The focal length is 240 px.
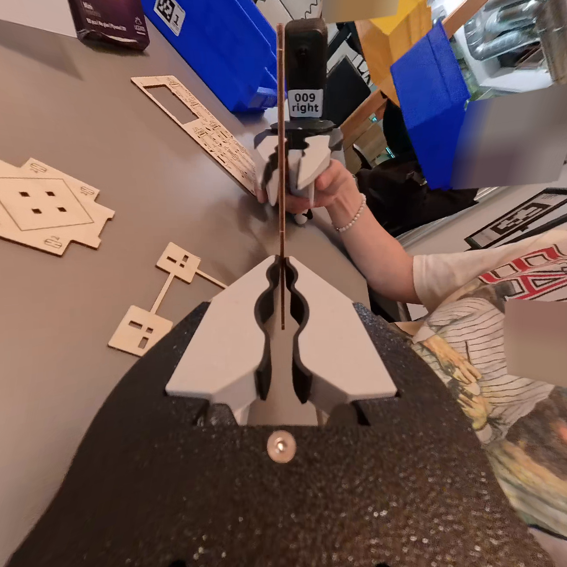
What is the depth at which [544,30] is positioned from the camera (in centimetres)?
233.8

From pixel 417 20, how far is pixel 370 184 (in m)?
0.585

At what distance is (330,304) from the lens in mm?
96

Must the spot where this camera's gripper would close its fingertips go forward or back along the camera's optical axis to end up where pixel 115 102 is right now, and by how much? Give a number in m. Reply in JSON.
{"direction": "forward", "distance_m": 0.060}

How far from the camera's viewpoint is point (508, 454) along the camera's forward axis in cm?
22.0

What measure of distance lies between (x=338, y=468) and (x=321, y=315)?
0.165 feet

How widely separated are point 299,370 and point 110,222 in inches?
6.23

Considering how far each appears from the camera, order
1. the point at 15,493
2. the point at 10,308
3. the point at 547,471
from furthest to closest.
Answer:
the point at 547,471, the point at 10,308, the point at 15,493

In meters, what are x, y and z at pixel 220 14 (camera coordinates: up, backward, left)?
(0.351, -0.310, 0.082)

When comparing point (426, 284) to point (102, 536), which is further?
point (426, 284)

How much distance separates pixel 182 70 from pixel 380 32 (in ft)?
1.374

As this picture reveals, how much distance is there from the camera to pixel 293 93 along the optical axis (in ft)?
0.897

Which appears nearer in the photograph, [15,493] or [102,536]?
[102,536]

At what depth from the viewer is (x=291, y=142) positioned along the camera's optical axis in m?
0.269

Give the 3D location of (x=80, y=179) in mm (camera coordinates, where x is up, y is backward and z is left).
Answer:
(67, -155, 132)

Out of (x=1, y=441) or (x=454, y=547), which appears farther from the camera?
(x=1, y=441)

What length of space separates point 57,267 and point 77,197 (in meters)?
0.051

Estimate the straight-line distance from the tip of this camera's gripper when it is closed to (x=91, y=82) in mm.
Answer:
232

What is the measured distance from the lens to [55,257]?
125 millimetres

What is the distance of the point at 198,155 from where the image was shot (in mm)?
262

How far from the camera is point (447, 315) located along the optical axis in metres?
0.336

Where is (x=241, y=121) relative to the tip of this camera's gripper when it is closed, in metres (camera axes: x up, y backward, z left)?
(0.257, -0.246, 0.070)

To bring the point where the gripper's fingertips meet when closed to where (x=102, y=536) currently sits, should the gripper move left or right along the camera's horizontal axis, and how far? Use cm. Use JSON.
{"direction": "left", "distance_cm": 3.0}

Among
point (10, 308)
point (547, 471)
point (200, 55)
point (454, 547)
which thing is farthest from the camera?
point (200, 55)

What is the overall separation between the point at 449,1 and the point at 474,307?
5.985 meters

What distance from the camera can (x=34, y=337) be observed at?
0.105 meters

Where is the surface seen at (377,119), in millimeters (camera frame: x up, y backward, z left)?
(2384, -3451, -1369)
